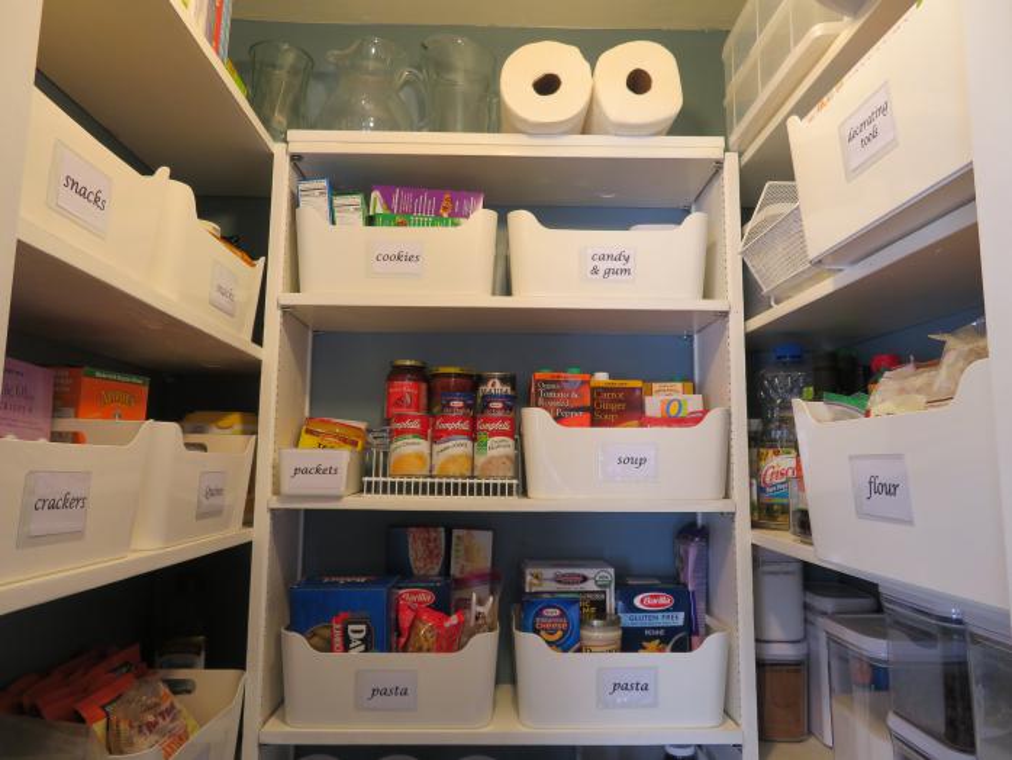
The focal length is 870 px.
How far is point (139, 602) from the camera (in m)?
1.489
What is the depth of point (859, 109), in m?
0.940
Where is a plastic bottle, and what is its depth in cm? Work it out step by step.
Location: (779, 432)
Edge pixels: (770, 527), (787, 344)
Size in the image = √((787 - 770)² + (527 - 344)²) = 184 px
Actual size ≈ 28.8 cm
Distance from the camera = focal length × actual size / size in the image = 870 × 28.8 / 184 = 136.2 cm
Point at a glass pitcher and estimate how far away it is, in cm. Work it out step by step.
Location: (373, 89)
Edge pixels: (337, 81), (424, 99)
Size in the image = √((424 - 337)² + (99 - 81)²) = 89 px
Actual size ≈ 15.9 cm
Distance from the camera = focal length × actual size / size in the image = 870 × 15.9 / 89 = 155.4 cm
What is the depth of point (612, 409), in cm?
140.9
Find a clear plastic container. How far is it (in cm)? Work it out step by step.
Location: (930, 666)
Edge pixels: (908, 589), (954, 749)
Size in the image = √((954 - 908)² + (749 - 589)²) = 166 px
Actual size ≈ 20.7 cm
Distance from the camera = focal length × actual size / size in the image = 870 × 20.7 / 166 = 108.5 cm
